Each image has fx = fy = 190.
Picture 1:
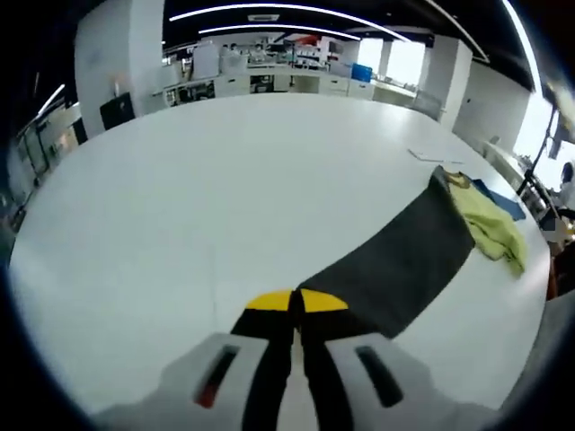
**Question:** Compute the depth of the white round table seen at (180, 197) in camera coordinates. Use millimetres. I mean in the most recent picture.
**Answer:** 242mm

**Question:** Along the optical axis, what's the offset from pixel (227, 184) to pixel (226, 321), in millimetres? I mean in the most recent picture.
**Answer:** -128mm

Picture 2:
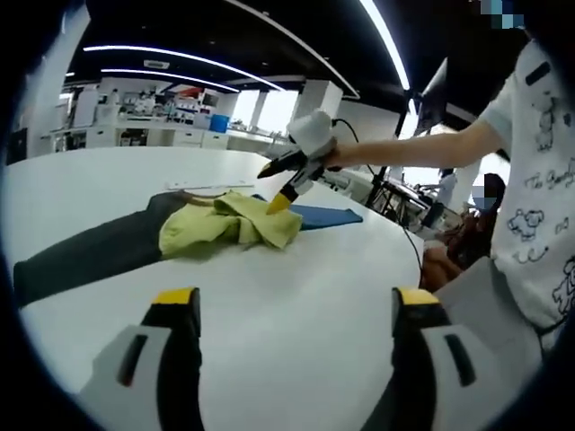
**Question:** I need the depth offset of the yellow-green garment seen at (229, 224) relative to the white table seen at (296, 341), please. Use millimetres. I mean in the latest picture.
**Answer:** 123mm

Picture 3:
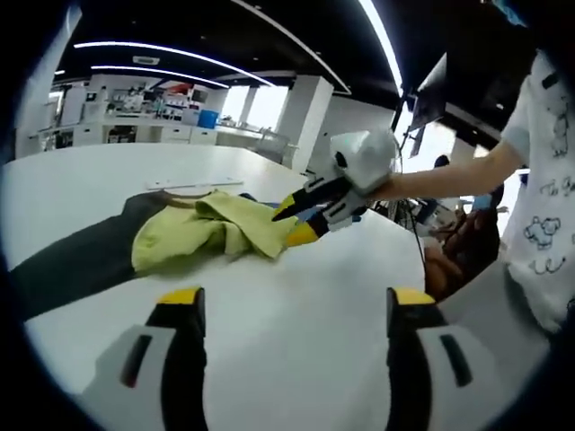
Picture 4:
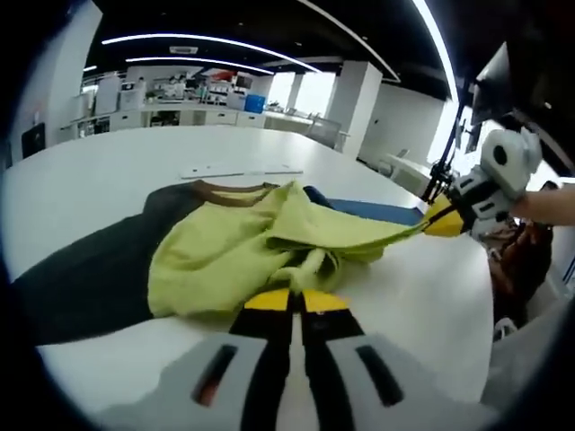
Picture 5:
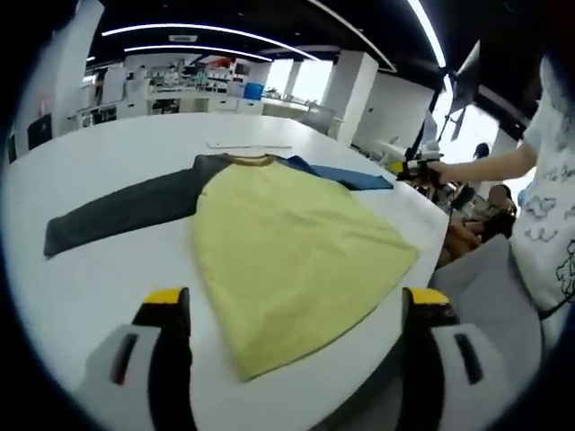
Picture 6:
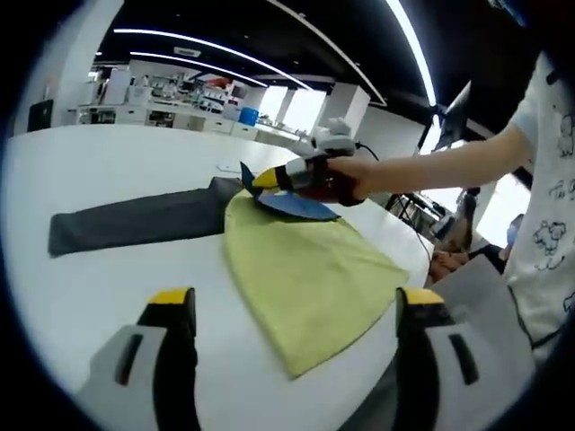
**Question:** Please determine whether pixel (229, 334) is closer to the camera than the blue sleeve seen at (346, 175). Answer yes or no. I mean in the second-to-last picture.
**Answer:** Yes

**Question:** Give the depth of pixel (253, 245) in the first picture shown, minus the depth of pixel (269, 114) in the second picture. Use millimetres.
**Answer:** -5391mm

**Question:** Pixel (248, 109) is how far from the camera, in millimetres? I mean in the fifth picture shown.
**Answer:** 2259mm

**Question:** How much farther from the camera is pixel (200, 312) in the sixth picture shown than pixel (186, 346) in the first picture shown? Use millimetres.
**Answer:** 43mm

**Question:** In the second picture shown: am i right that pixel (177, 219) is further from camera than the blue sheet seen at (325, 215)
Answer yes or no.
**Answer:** No

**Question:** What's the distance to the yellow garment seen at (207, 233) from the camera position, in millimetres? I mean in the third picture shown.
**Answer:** 236mm

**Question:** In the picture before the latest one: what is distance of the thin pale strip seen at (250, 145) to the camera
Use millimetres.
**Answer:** 569mm

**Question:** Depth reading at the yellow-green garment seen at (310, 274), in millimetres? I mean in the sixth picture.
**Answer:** 279mm

